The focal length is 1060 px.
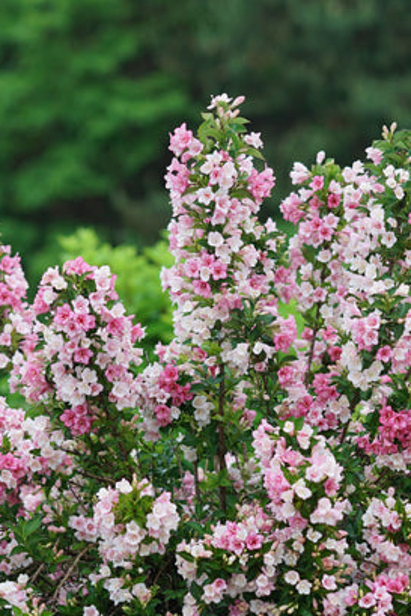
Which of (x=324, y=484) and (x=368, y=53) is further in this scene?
(x=368, y=53)

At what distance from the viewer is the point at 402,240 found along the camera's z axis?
301 cm

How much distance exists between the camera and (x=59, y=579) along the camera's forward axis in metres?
3.24

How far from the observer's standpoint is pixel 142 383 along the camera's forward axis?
3030 millimetres

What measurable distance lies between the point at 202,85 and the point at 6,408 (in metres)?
12.4

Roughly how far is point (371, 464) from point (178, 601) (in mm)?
705

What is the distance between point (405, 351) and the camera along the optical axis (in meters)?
2.84

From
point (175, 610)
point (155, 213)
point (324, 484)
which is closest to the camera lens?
point (324, 484)

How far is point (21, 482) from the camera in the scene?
3225mm

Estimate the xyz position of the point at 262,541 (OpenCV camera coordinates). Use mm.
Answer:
(155, 632, 2857)

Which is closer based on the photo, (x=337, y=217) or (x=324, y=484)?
(x=324, y=484)

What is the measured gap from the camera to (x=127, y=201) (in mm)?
14430

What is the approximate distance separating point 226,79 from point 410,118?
9.16 feet

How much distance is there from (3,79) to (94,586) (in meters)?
12.5

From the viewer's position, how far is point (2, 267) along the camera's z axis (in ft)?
11.3

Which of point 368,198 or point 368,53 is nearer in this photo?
point 368,198

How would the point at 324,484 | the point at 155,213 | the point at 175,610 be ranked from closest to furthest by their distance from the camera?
the point at 324,484
the point at 175,610
the point at 155,213

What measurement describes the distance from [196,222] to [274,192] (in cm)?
1083

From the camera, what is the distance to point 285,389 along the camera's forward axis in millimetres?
3138

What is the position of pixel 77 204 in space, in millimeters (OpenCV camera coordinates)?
(-1906, -1547, 15823)

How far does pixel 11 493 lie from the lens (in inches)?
126

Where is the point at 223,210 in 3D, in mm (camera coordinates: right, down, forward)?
(49, -266, 2886)

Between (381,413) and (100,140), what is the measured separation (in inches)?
498
